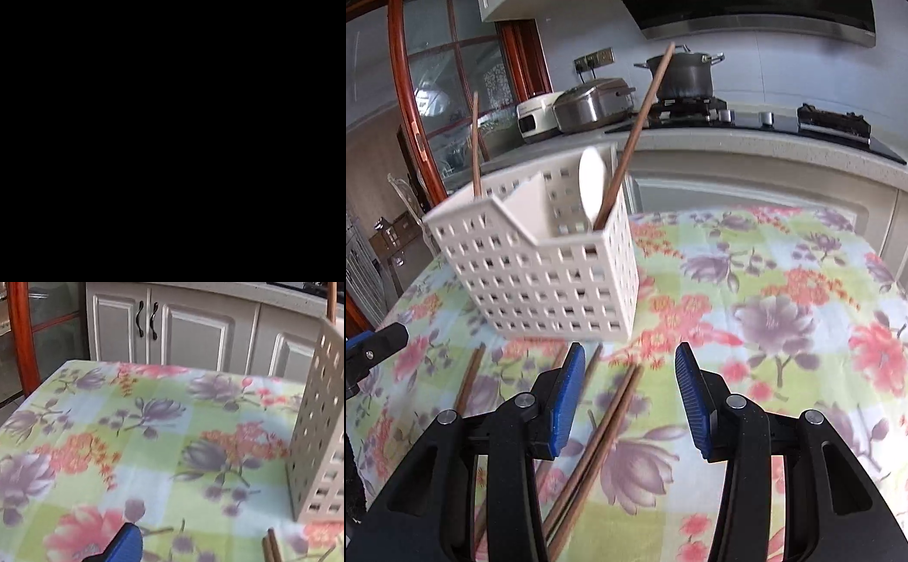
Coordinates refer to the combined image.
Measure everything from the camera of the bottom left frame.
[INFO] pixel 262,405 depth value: 355 mm
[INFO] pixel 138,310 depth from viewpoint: 947 mm
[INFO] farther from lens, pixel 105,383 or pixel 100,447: Pixel 105,383
